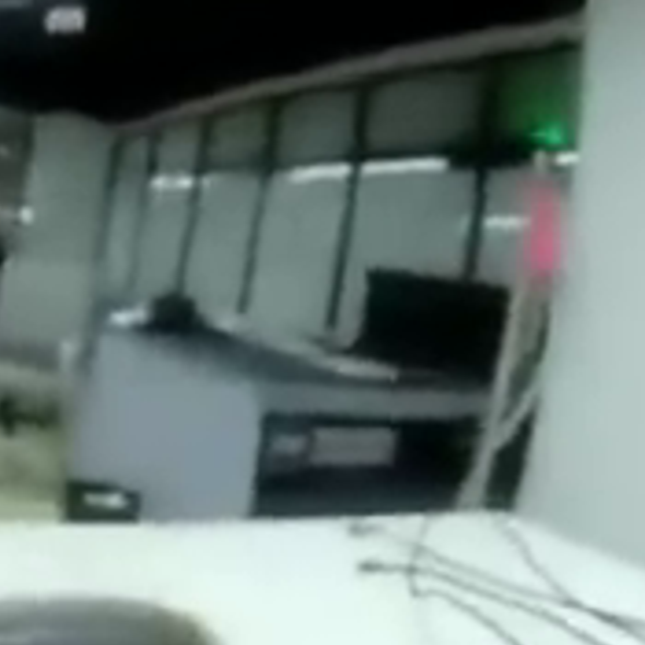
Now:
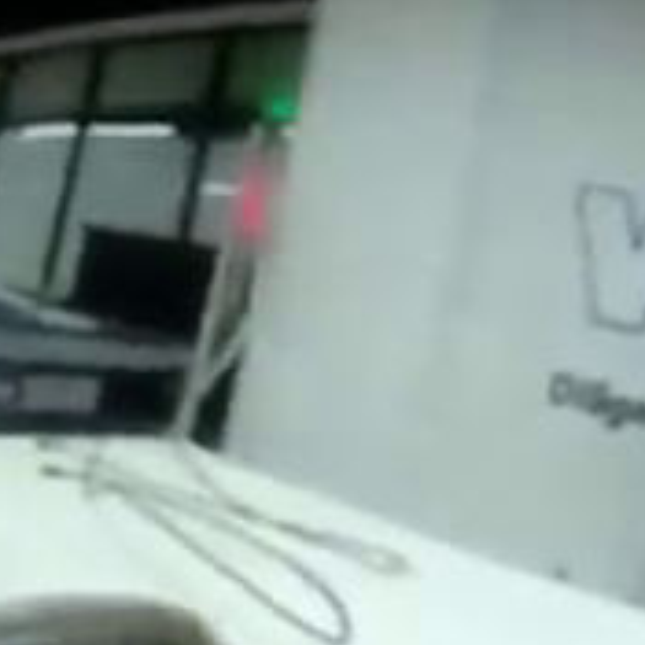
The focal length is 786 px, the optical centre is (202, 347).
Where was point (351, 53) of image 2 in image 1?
[621, 69]
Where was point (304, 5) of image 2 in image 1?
[568, 24]
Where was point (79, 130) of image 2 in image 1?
[352, 169]
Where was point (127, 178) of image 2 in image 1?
[406, 216]
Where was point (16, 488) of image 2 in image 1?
[330, 590]
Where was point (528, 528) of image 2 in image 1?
out of view
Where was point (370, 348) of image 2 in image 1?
out of view
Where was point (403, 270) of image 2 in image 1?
out of view
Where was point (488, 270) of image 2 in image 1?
out of view
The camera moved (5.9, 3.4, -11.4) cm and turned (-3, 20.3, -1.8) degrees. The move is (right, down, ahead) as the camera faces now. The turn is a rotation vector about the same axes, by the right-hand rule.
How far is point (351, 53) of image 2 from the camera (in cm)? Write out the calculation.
Match in image 1: (621, 69)
Lens distortion: too large to triangulate
Estimated depth ≈ 276.2 cm
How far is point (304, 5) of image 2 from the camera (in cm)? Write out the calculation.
Match in image 1: (568, 24)
Lens distortion: too large to triangulate
Estimated depth ≈ 356.7 cm
